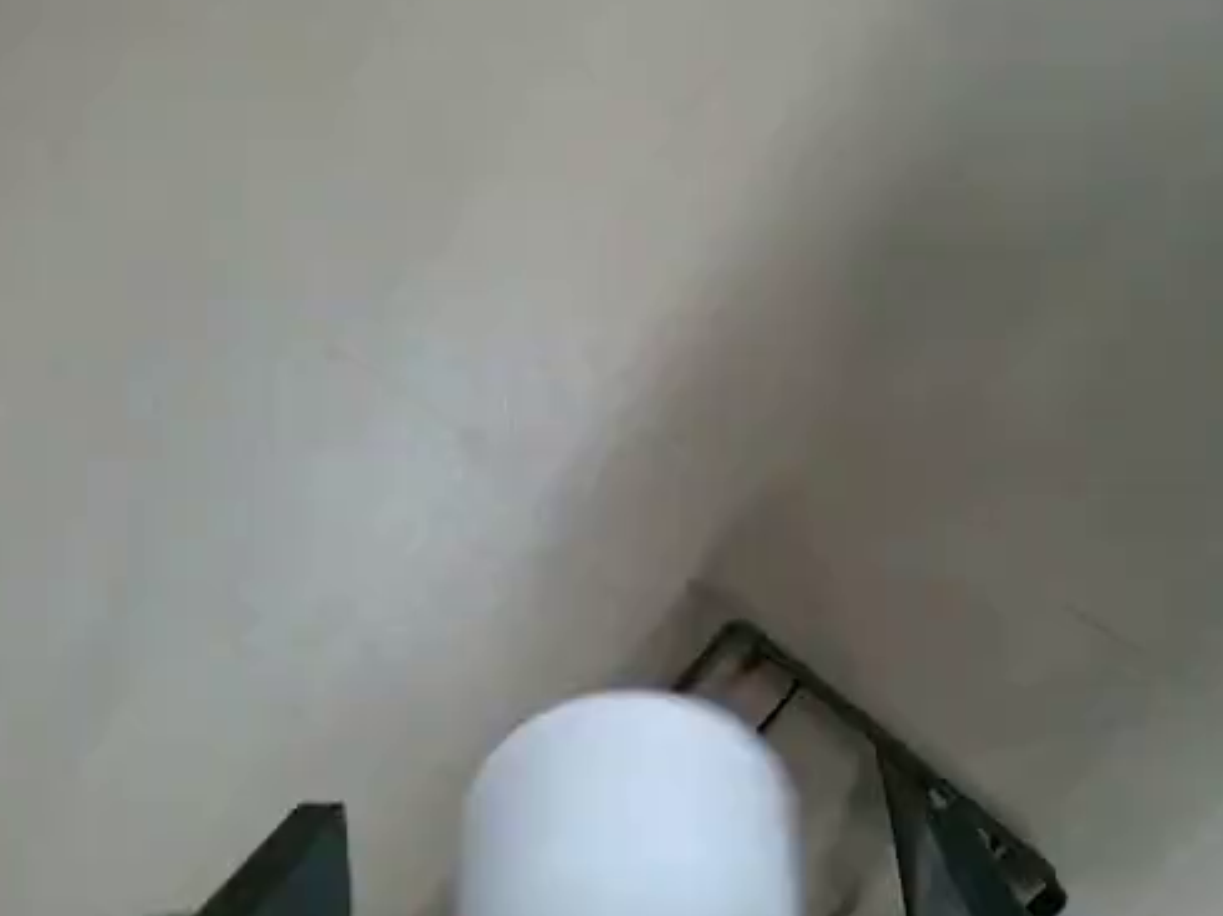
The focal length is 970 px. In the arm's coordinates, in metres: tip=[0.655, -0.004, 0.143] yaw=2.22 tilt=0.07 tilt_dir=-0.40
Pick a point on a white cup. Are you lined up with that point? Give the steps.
White cup: at (627, 874)
Spot straight below the gripper: (640, 823)
Error right in the image ~ -0.001 m
Error up in the image ~ -0.005 m
Image right, in the arm's axes = (cos(yaw), sin(yaw)) = (cos(2.22), sin(2.22)) = (-0.605, 0.797)
Image up, in the arm's axes = (-sin(yaw), cos(yaw)) = (-0.797, -0.605)
Move = error right * image right + error up * image up = -0.001 * (-0.605, 0.797) + (-0.005) * (-0.797, -0.605) = (0.005, 0.002) m
Goal = tip + move = (0.655, -0.004) + (0.005, 0.002) = (0.660, -0.002) m
Distance to move = sqrt(0.005**2 + 0.002**2) = 0.005 m
Lined up (within 0.02 m)? 0.005 < 0.02, so yes
